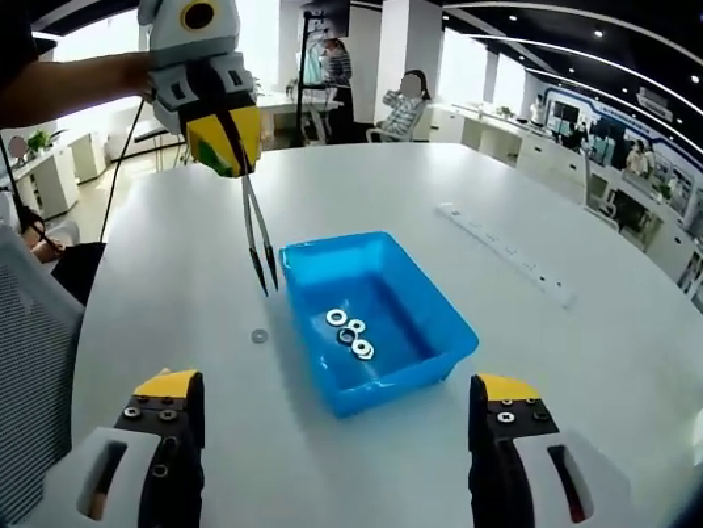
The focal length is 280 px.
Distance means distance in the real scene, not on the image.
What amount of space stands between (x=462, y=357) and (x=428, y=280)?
83 millimetres

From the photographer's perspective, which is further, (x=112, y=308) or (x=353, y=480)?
(x=112, y=308)

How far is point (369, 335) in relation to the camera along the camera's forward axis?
0.25 m

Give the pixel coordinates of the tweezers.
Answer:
[252, 248]

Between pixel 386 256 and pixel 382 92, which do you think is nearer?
pixel 386 256

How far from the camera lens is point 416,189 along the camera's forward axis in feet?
1.83

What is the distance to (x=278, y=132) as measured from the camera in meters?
2.61

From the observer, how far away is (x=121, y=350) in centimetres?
19.5

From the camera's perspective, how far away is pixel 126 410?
0.270ft

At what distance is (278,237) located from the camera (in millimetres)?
374

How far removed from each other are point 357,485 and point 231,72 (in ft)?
1.03

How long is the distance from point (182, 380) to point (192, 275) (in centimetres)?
20.9

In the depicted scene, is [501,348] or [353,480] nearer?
[353,480]

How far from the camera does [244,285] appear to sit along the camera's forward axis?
0.29 metres

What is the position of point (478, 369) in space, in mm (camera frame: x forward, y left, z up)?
(228, -119, -100)

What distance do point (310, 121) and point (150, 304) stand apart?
7.347 ft

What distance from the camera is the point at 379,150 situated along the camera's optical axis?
0.79 metres

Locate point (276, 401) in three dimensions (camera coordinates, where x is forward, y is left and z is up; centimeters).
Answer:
(19.3, 5.8, -10.8)
